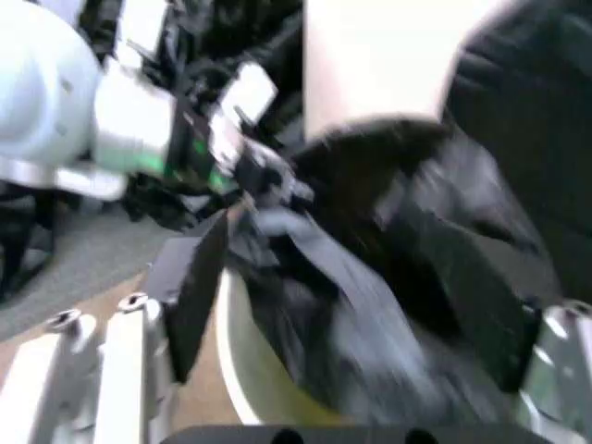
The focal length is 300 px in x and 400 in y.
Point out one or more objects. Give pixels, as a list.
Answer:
- bag (370, 278)
- bin (243, 371)

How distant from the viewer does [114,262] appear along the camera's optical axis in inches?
32.04

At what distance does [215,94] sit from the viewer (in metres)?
0.754

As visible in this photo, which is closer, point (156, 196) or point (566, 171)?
point (566, 171)

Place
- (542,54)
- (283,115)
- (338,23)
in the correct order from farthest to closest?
1. (283,115)
2. (338,23)
3. (542,54)

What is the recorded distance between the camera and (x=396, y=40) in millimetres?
531

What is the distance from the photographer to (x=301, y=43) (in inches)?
30.21

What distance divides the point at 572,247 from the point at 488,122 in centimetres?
15.1

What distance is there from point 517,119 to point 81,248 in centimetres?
100.7

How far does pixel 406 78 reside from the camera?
53.5cm

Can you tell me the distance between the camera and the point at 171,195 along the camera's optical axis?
852mm

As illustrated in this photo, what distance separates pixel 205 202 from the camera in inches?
33.31

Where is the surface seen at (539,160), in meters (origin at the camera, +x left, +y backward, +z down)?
(-0.305, -0.369, -0.058)

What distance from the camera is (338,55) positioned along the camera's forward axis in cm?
67.2

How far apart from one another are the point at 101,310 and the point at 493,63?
0.859 metres

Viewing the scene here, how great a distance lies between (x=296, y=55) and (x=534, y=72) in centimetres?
54.3

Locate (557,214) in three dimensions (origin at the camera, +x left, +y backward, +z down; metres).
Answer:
(-0.325, -0.368, -0.008)

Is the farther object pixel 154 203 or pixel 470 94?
pixel 154 203
